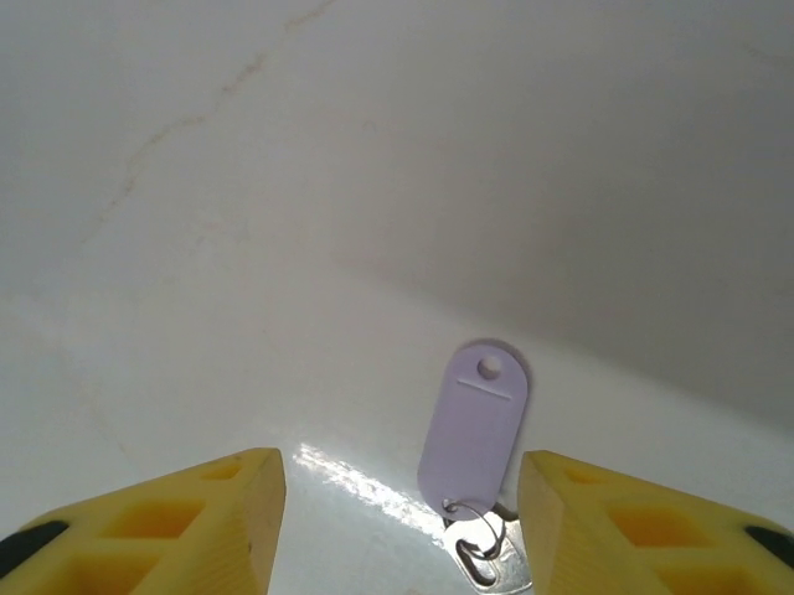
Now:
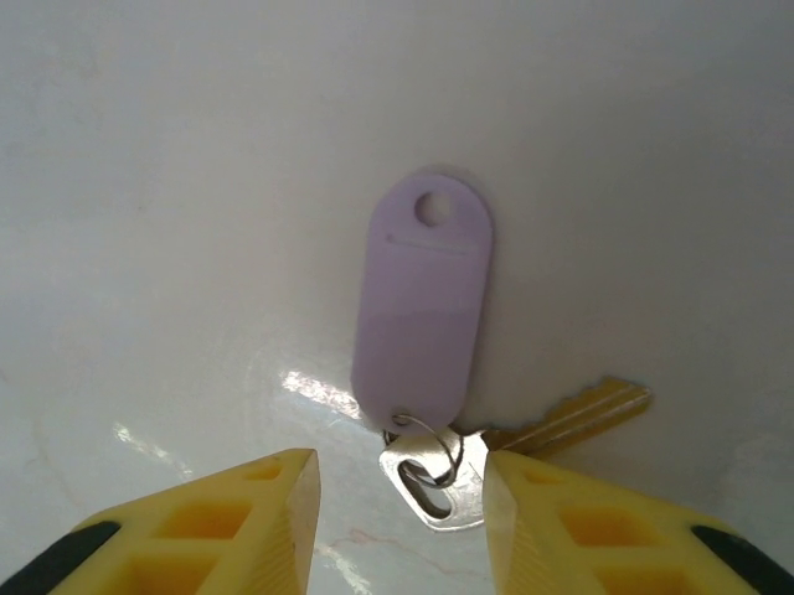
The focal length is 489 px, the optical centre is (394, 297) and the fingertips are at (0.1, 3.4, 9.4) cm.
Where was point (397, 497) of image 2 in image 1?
[452, 567]
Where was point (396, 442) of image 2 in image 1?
[453, 526]
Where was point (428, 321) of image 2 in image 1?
[480, 438]
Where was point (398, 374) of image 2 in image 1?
[456, 474]
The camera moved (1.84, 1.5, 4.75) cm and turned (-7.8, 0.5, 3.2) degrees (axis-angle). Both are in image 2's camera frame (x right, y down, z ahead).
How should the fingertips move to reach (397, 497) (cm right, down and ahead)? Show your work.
Same point in image 1: (452, 567)
Lens distortion: small
Corrected for the turn = (452, 567) rotated by (7.8, -0.5, -3.2) degrees = (457, 482)
Disparity in x = 457 - 397 = 60 px
Pixels from centre = 457 - 394 = 63 px
Depth = (focal length * move right - pixels from centre * move ahead) / disparity = (489 * 1.84 - 63 * 4.75) / 60 = (899.76 - 299.25) / 60 = 600.51 / 60 = 10.0 cm
Right of the camera = (x - centre x) * depth / focal length = (397 - 394) * 10.0 / 489 = 0.1 cm
Down from the camera = (y - centre y) * depth / focal length = (497 - 297) * 10.0 / 489 = 4.1 cm
From the fingertips = (right, down, depth) - fingertips = (0.1, 4.1, 10.0) - (0.1, 3.4, 9.4) = (0.0, 0.7, 0.6) cm
Between the fingers? yes
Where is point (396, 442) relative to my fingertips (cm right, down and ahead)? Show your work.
Same point in image 1: (453, 526)
Lens distortion: small
Corrected for the turn = (453, 526) rotated by (7.8, -0.5, -3.2) degrees = (456, 446)
Disparity in x = 456 - 396 = 60 px
Pixels from centre = 456 - 394 = 62 px
Depth = (focal length * move right - pixels from centre * move ahead) / disparity = (489 * 1.84 - 62 * 4.75) / 60 = (899.76 - 294.5) / 60 = 605.26 / 60 = 10.1 cm
Right of the camera = (x - centre x) * depth / focal length = (396 - 394) * 10.1 / 489 = 0.0 cm
Down from the camera = (y - centre y) * depth / focal length = (442 - 297) * 10.1 / 489 = 3.0 cm
From the fingertips = (right, down, depth) - fingertips = (0.0, 3.0, 10.1) - (0.1, 3.4, 9.4) = (-0.1, -0.4, 0.7) cm
Between the fingers? maybe
